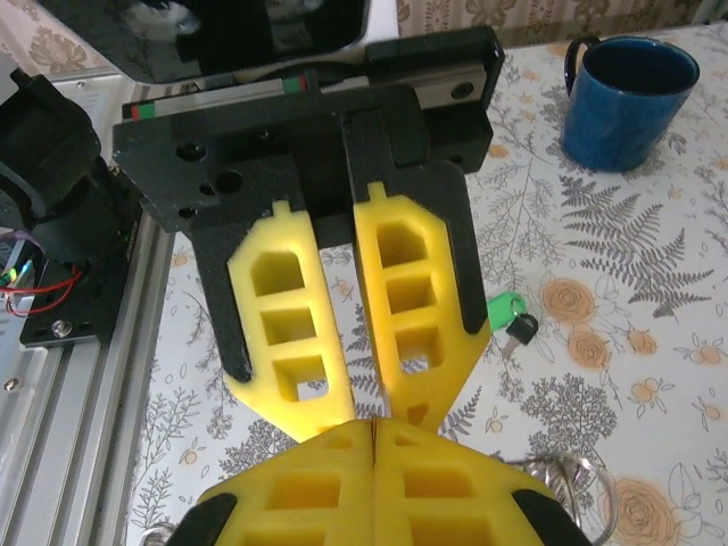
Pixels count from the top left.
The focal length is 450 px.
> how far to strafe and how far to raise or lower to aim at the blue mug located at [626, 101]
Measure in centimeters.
right by 20.5 cm, up by 4.7 cm
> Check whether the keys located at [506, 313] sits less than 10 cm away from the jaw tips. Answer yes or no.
no
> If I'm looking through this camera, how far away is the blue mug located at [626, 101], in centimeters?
34.6 cm
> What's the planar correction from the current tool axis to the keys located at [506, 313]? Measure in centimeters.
right by 10.5 cm, down by 9.6 cm
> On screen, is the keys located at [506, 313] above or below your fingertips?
above
